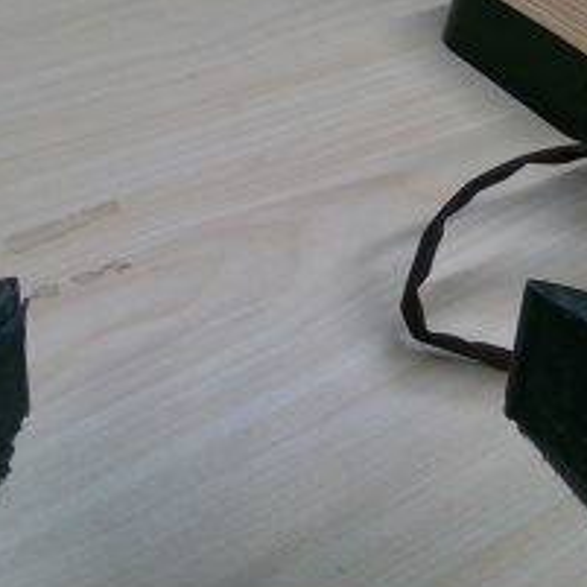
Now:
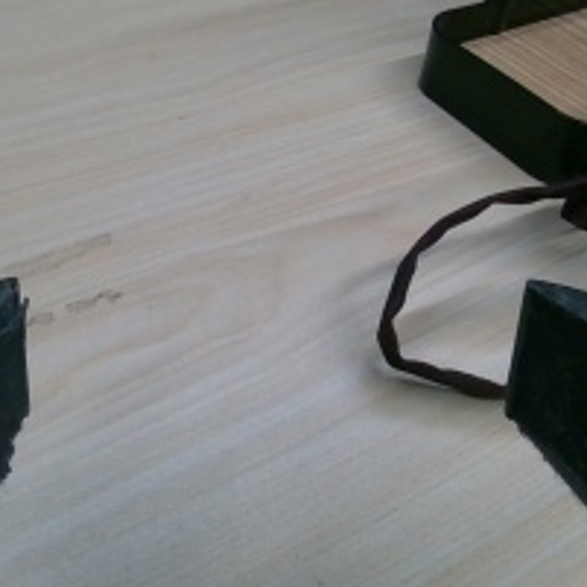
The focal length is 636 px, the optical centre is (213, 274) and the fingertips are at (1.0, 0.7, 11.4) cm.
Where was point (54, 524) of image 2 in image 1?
[61, 507]
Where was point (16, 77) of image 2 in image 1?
[16, 37]
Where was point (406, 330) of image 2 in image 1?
[432, 300]
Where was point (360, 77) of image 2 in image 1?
[381, 31]
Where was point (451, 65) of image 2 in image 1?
[478, 16]
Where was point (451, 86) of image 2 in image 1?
[478, 38]
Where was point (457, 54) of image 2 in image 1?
[485, 3]
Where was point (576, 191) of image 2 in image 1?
out of view
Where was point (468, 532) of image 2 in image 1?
[499, 515]
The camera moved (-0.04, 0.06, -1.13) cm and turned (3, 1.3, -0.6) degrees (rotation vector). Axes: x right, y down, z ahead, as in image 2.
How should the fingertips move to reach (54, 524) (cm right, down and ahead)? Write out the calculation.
In image 1: (61, 507)
Lens distortion: small
With the camera's turn undone = (61, 507) rotated by (-3, -1.3, 0.6) degrees = (40, 545)
Disparity in y = 545 − 524 = 21 px
Pixels from centre = 545 − 274 = 271 px
Depth = (focal length × move down − pixels from centre × move ahead) / disparity = (636 × 0.06 − 271 × (-1.13)) / 21 = (38.16 − (-306.23)) / 21 = 344.39 / 21 = 16.4 cm
Right of the camera = (x − centre x) × depth / focal length = (54 − 213) × 16.4 / 636 = -4.1 cm
Down from the camera = (y − centre y) × depth / focal length = (524 − 274) × 16.4 / 636 = 6.4 cm
From the fingertips = (right, down, depth) − fingertips = (-4.1, 6.4, 16.4) − (1.0, 0.7, 11.4) = (-5.1, 5.7, 5.0) cm
Would the fingertips close on that exact spot? no
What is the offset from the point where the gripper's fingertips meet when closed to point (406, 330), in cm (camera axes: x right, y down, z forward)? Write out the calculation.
In image 1: (432, 300)
Lens distortion: small
With the camera's turn undone = (432, 300) rotated by (-3, -1.3, 0.6) degrees = (416, 335)
Disparity in x = 416 − 406 = 10 px
Pixels from centre = 416 − 213 = 203 px
Depth = (focal length × move right − pixels from centre × move ahead) / disparity = (636 × (-0.04) − 203 × (-1.13)) / 10 = (-25.44 − (-229.39)) / 10 = 203.95 / 10 = 20.4 cm
Right of the camera = (x − centre x) × depth / focal length = (406 − 213) × 20.4 / 636 = 6.2 cm
Down from the camera = (y − centre y) × depth / focal length = (330 − 274) × 20.4 / 636 = 1.8 cm
From the fingertips = (right, down, depth) − fingertips = (6.2, 1.8, 20.4) − (1.0, 0.7, 11.4) = (5.2, 1.1, 9.0) cm
Would the fingertips close on that exact spot? no
